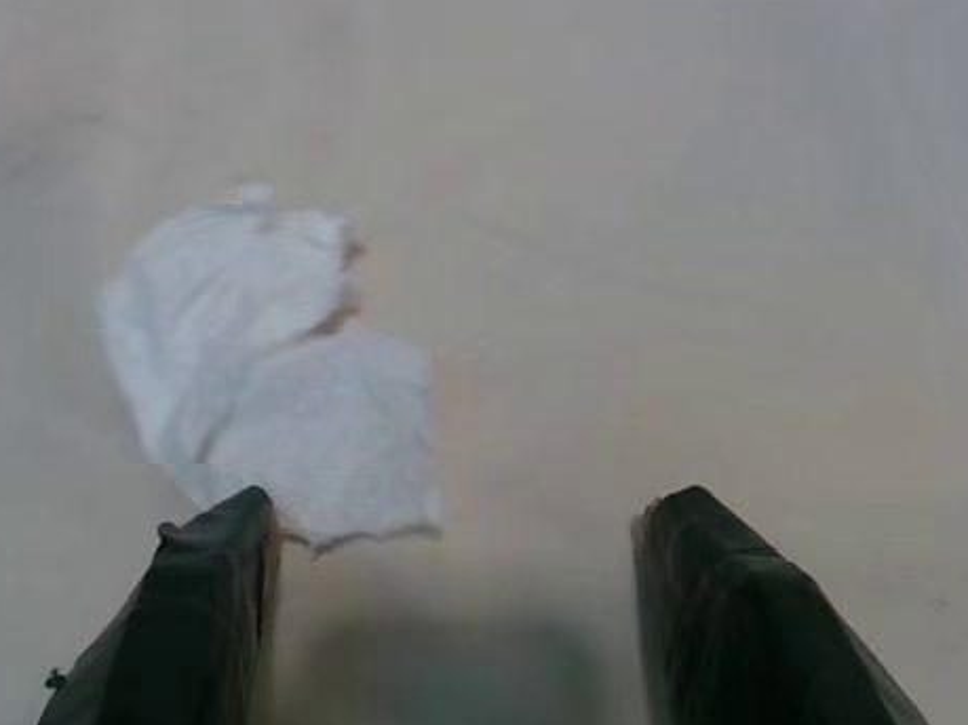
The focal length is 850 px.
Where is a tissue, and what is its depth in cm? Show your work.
Pixel: (262, 378)
Edges: (142, 440), (392, 337)
Apparent size = sqrt((392 - 142)^2 + (440 - 337)^2) = 270 px
Real size: about 3.8 cm
Distance from the camera = focal length * real size / apparent size = 850 * 3.8 / 270 = 12.0 cm
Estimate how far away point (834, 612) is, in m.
0.074
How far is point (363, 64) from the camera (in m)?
0.160
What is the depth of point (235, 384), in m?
0.118
